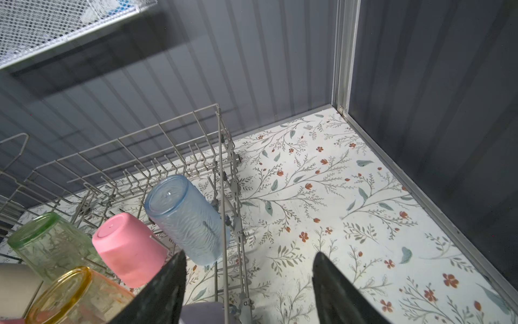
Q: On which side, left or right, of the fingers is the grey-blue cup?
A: left
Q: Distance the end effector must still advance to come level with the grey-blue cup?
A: ~122 mm
